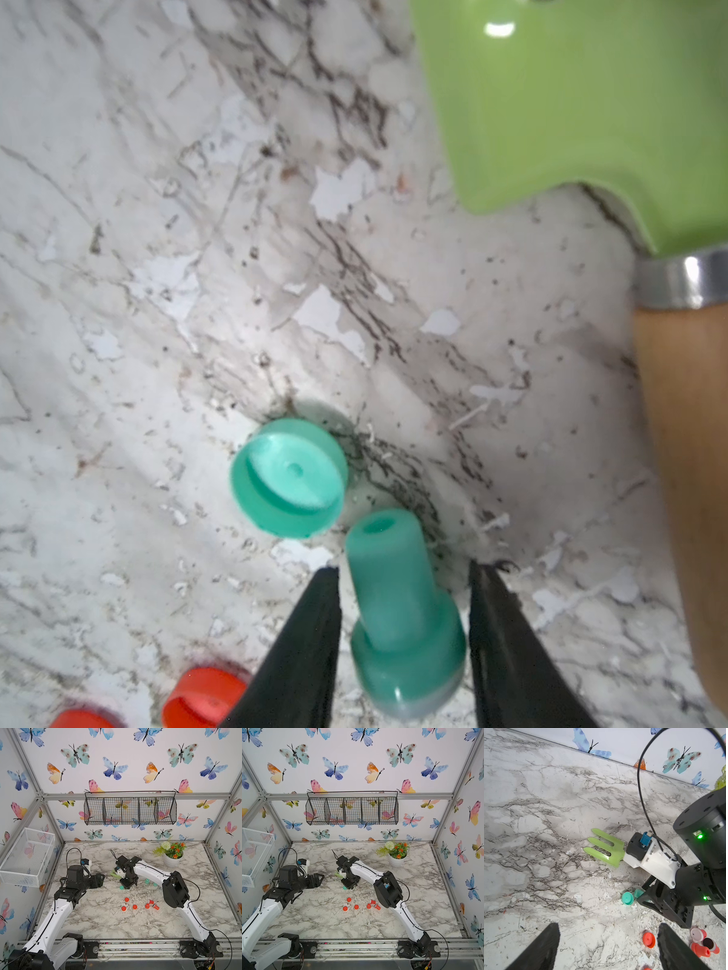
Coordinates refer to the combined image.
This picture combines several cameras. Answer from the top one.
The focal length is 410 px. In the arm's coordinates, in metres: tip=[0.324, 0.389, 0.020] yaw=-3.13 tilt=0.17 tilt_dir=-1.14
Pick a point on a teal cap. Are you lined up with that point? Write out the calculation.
Teal cap: pixel (290, 478)
Where the gripper would land: (396, 593)
Gap right in the picture ≈ -0.027 m
Gap up in the picture ≈ 0.022 m
Picture right, in the arm's axes = (cos(yaw), sin(yaw)) = (cos(-3.13), sin(-3.13)) = (-1.000, -0.012)
Picture up, in the arm's axes = (-sin(yaw), cos(yaw)) = (0.012, -1.000)
Move = gap right * picture right + gap up * picture up = -0.027 * (-1.000, -0.012) + 0.022 * (0.012, -1.000) = (0.027, -0.022) m
Goal = tip + move = (0.324, 0.389) + (0.027, -0.022) = (0.351, 0.367) m
Length of the move = sqrt(0.027^2 + (-0.022)^2) = 0.035 m
Lined up (within 0.02 m)? 0.035 >= 0.02, so no
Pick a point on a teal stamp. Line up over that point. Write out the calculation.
Teal stamp: pixel (398, 604)
Where the gripper would land: (396, 593)
Gap right in the picture ≈ 0.001 m
Gap up in the picture ≈ 0.006 m (measured in the arm's xy plane; from this camera angle, the point appears below the landing spot)
Picture right, in the arm's axes = (cos(yaw), sin(yaw)) = (cos(-3.13), sin(-3.13)) = (-1.000, -0.012)
Picture up, in the arm's axes = (-sin(yaw), cos(yaw)) = (0.012, -1.000)
Move = gap right * picture right + gap up * picture up = 0.001 * (-1.000, -0.012) + 0.006 * (0.012, -1.000) = (-0.001, -0.006) m
Goal = tip + move = (0.324, 0.389) + (-0.001, -0.006) = (0.323, 0.383) m
Length of the move = sqrt((-0.001)^2 + (-0.006)^2) = 0.006 m
Lined up to begin with (within 0.02 m)? 0.006 < 0.02, so yes
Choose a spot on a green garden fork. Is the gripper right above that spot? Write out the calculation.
Green garden fork: pixel (659, 94)
Where the gripper would land: (396, 593)
Gap right in the picture ≈ 0.041 m
Gap up in the picture ≈ 0.096 m
Picture right, in the arm's axes = (cos(yaw), sin(yaw)) = (cos(-3.13), sin(-3.13)) = (-1.000, -0.012)
Picture up, in the arm's axes = (-sin(yaw), cos(yaw)) = (0.012, -1.000)
Move = gap right * picture right + gap up * picture up = 0.041 * (-1.000, -0.012) + 0.096 * (0.012, -1.000) = (-0.040, -0.096) m
Goal = tip + move = (0.324, 0.389) + (-0.040, -0.096) = (0.284, 0.293) m
Length of the move = sqrt((-0.040)^2 + (-0.096)^2) = 0.104 m
Lined up (within 0.02 m)? 0.104 >= 0.02, so no
